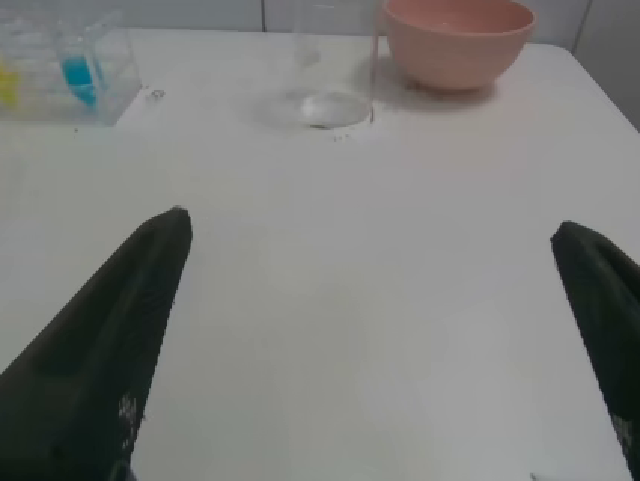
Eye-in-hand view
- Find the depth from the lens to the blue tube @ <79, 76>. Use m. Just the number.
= 0.432
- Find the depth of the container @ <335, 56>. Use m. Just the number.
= 0.578
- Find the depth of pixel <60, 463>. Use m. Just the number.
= 0.064
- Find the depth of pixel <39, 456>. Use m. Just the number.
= 0.061
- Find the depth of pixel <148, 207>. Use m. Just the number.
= 0.357
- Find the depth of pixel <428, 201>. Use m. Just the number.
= 0.365
